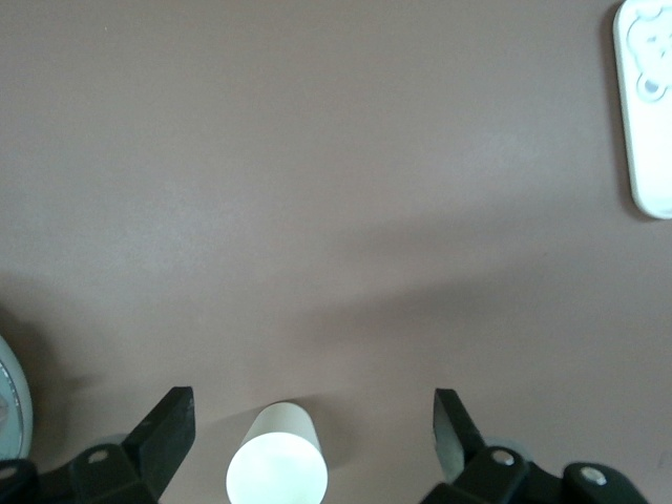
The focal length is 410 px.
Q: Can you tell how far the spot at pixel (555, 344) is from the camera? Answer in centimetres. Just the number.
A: 41.2
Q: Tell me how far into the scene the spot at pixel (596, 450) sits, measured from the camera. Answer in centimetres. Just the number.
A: 42.2
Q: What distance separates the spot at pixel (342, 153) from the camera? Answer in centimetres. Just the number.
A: 38.4
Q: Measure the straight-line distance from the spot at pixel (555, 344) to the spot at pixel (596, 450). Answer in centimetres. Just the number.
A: 12.4
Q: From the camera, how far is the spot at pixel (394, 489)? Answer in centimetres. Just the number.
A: 40.6
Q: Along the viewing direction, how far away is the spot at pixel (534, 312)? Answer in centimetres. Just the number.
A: 40.9
